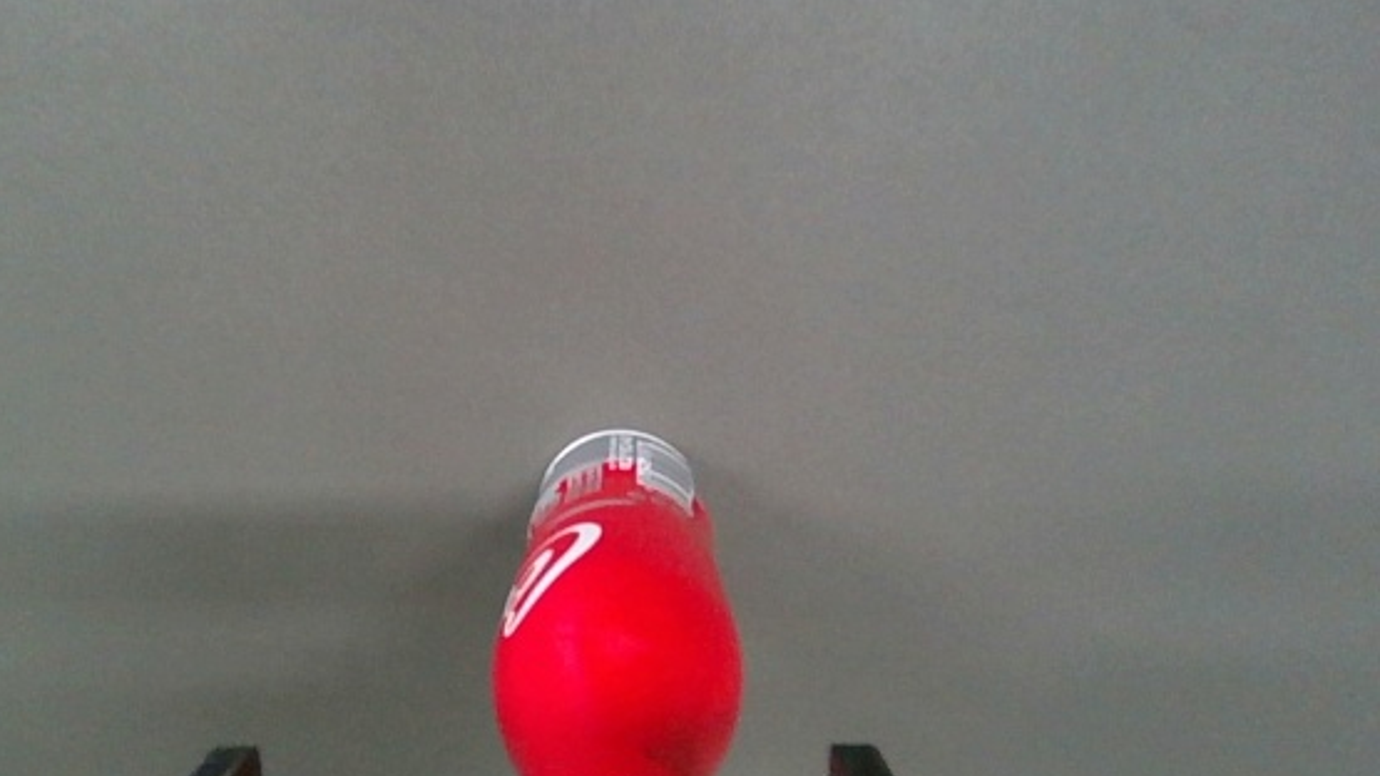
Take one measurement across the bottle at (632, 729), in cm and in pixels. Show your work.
Physical size ≈ 4.4 cm
Edges: (501, 729), (734, 729)
Size in pixels = 734 - 501 = 233 px
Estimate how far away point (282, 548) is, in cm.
30.4
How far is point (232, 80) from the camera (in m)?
0.267
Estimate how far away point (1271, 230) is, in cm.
27.8
